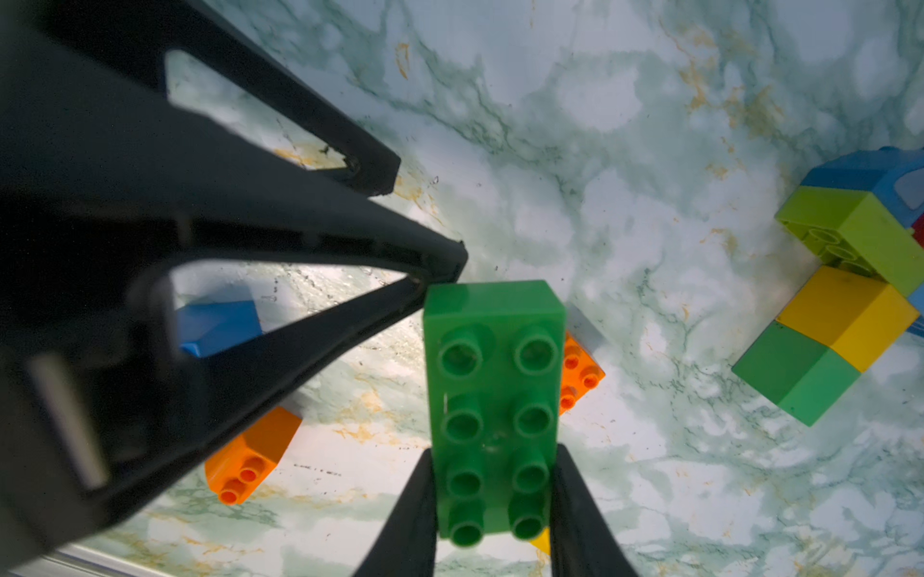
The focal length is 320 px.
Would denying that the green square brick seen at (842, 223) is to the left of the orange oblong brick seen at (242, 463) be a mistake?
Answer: No
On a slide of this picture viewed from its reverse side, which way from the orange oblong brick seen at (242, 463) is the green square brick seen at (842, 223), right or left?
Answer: Left
